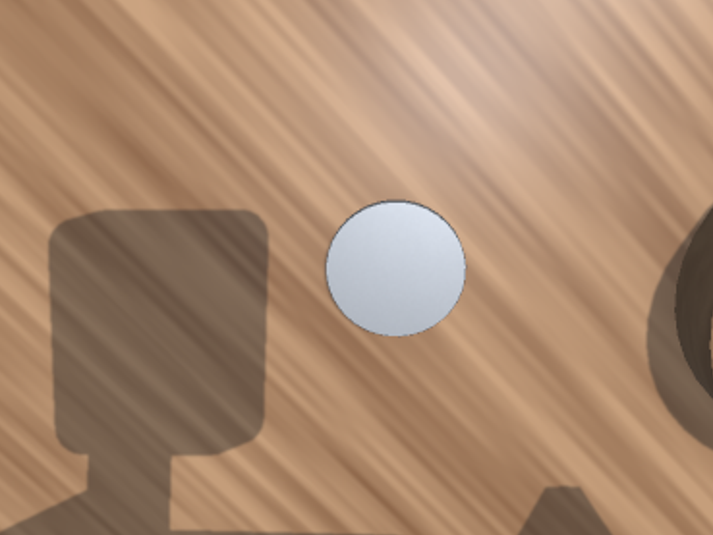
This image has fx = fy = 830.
Q: From the camera, how far is the coin located at [395, 267]?
A: 15.1cm.
Q: The surface at [497, 184]: more than 11cm from the lens or not? (Y/N)
A: Y.
Q: i need the depth for the surface at [84, 157]
A: 15.1cm.
Q: In three-dimensional space, how far apart are the surface at [256, 174] and the surface at [155, 221]?
A: 2.1cm.
Q: Tell me the distance from the viewpoint to the surface at [155, 221].
A: 15.3cm.
Q: Estimate the camera's range to the surface at [252, 26].
A: 14.3cm.
